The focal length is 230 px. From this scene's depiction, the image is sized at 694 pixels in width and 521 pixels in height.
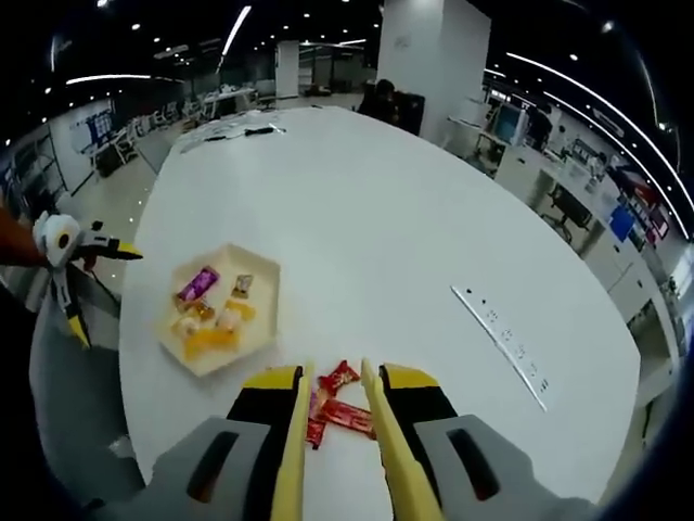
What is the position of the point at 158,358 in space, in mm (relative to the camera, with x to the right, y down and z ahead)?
(-273, 138, 239)

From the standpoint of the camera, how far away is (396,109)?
2071mm

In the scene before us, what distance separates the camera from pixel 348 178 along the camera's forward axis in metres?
0.59

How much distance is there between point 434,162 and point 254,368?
851 millimetres

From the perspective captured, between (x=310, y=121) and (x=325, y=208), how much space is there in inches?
35.48

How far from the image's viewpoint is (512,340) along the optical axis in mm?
293

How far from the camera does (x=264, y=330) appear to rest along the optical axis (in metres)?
0.29

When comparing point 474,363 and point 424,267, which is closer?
point 474,363

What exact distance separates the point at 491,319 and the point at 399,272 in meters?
0.18

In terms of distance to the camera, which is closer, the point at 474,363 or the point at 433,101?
the point at 474,363

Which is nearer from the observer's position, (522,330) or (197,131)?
(522,330)

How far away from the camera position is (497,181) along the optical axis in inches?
68.08

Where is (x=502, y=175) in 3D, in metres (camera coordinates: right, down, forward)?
(1.500, -0.851, 1.645)

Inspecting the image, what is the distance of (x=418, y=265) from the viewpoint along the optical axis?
393 mm

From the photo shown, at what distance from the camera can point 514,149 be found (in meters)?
1.43

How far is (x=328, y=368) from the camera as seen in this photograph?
26.7cm

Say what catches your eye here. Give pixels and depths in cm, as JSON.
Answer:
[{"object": "long white strip", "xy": [504, 335], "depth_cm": 29.9}, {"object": "red candies", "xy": [338, 404], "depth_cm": 22.7}, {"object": "tray", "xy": [266, 284], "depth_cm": 33.8}]

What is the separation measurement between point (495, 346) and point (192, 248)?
57.5 cm
